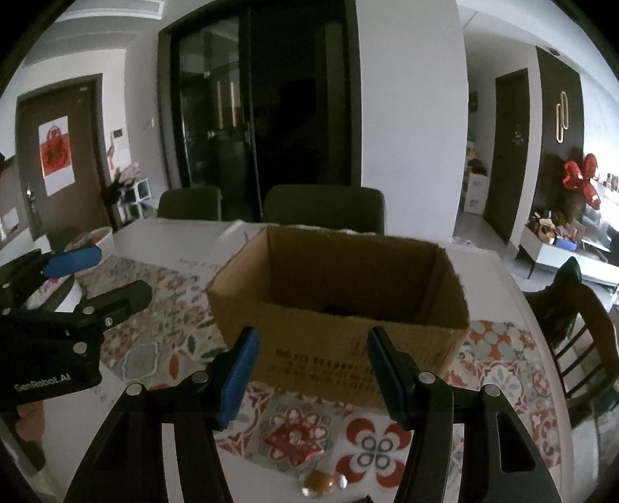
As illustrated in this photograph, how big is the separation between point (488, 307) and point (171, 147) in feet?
7.057

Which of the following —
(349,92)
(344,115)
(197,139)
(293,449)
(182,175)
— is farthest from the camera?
(182,175)

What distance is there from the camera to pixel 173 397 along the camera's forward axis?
65 millimetres

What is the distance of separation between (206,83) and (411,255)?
187.8 cm

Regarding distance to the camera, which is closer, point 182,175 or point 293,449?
point 293,449

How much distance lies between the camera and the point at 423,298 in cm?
29.9

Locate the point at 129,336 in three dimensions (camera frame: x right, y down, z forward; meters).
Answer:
(-0.338, 0.127, 0.328)

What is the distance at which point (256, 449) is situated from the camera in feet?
0.651

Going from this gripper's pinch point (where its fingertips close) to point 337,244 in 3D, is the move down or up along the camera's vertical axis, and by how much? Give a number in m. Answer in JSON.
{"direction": "up", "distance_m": 0.064}

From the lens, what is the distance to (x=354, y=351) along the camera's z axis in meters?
0.182

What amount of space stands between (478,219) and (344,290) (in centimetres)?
333.2

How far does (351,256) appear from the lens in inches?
11.76

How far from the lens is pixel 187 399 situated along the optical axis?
6.2 centimetres

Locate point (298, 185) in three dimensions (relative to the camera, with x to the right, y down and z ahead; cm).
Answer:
(-4.5, -24.5, 69.3)

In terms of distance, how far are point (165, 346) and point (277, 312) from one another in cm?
27.1

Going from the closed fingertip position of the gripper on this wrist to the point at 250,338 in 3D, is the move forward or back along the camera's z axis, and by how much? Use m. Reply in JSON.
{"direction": "back", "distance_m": 0.023}

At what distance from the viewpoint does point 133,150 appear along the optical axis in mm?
1546

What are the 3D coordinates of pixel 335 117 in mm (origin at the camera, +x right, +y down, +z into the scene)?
(134, -905, 1246)

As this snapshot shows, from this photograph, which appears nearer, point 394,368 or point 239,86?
point 394,368

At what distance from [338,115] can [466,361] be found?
1419 millimetres

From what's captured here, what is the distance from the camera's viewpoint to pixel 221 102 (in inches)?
51.51

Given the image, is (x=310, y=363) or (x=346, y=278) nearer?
(x=310, y=363)

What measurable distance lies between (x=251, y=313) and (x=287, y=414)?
0.143 metres

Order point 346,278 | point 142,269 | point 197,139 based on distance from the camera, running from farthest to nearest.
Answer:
point 197,139 > point 142,269 > point 346,278

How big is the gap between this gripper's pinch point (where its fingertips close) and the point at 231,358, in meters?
0.053

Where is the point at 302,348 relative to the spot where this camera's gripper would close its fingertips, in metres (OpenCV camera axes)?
(-0.011, 0.034, 0.070)

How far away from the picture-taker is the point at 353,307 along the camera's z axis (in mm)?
341
